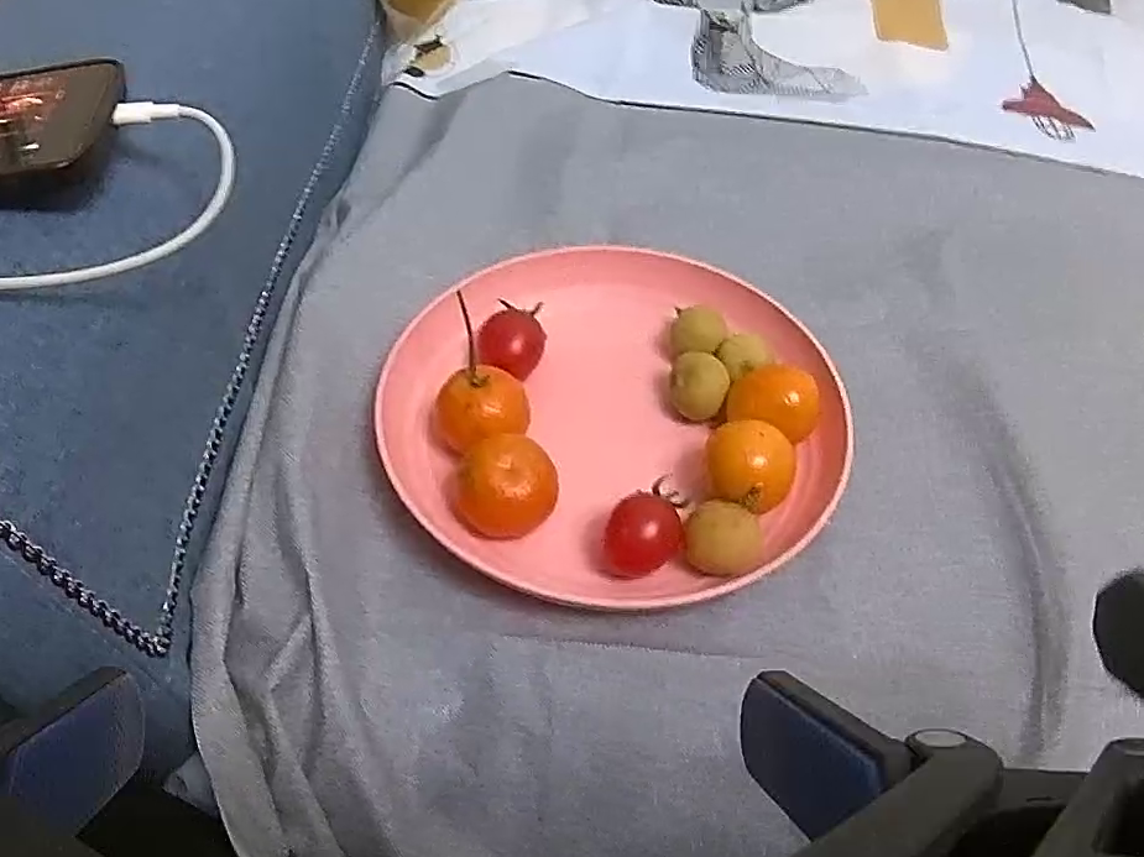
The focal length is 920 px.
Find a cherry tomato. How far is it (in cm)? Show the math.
Pixel: (641, 536)
Endpoints: (602, 547), (680, 520)
Size in the image = sqrt((680 - 602)**2 + (547 - 520)**2) = 83 px
Physical size ~ 3.1 cm
Distance = focal length * physical size / size in the image = 920 * 3.1 / 83 = 34.4 cm
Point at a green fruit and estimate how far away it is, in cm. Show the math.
Pixel: (722, 536)
Endpoints: (685, 539), (761, 539)
Size in the image = 761 - 685 = 76 px
Physical size ~ 2.9 cm
Distance = focal length * physical size / size in the image = 920 * 2.9 / 76 = 35.1 cm
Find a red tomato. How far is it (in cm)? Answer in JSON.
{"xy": [510, 340], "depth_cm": 40.9}
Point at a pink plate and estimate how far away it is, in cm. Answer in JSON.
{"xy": [606, 424], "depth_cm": 39.7}
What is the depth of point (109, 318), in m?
0.29
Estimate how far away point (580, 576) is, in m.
0.35
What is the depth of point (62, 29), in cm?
37.7
